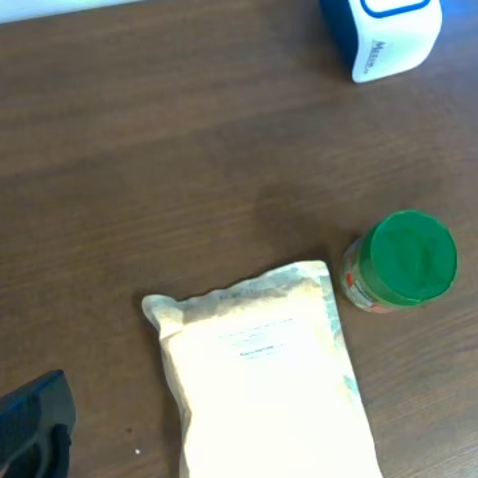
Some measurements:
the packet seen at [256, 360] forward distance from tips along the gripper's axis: 7 in
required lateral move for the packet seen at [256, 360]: Left
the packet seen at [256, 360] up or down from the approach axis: Down
